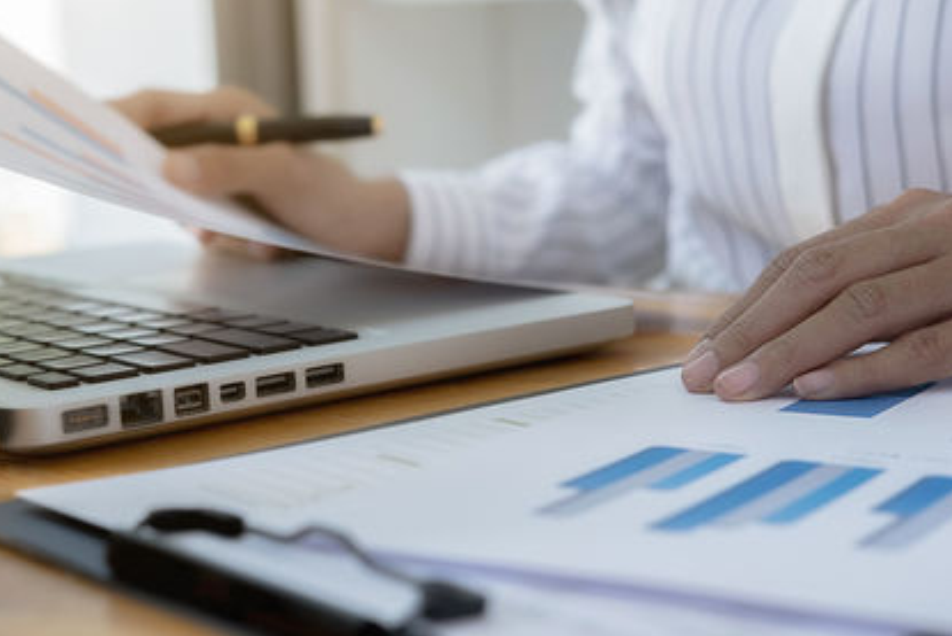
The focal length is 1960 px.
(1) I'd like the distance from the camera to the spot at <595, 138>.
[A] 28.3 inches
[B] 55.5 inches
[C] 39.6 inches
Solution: [B]
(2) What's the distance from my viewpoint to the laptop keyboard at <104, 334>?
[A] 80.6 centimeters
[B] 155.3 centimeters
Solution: [A]
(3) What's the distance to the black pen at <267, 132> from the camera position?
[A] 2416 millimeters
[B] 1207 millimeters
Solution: [B]
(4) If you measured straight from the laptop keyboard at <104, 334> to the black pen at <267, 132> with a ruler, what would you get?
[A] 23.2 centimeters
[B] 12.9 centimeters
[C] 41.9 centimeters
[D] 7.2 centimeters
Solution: [C]
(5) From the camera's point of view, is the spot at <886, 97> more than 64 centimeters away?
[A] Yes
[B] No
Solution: [A]
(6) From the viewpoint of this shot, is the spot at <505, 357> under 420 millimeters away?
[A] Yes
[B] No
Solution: [B]
